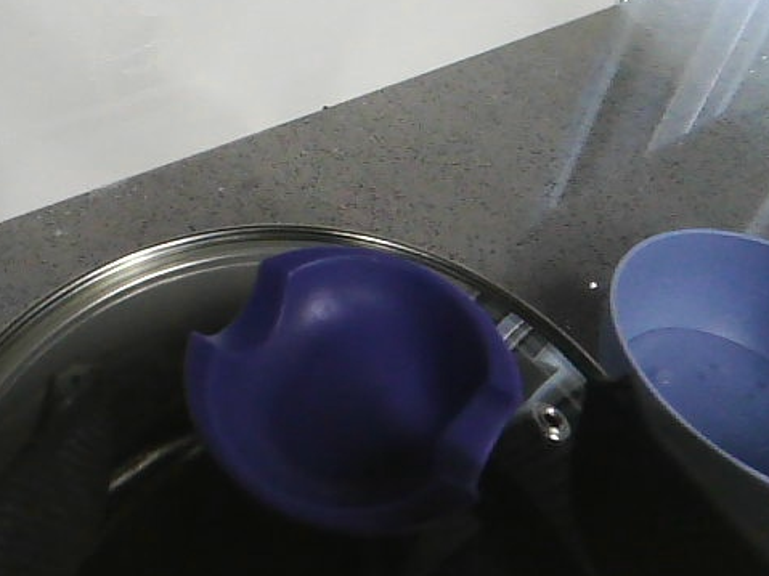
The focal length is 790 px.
<question>how much distance between gripper fingers and the rounded blue knob at 350,387
Report lengths in meters.</question>
<answer>0.029 m</answer>
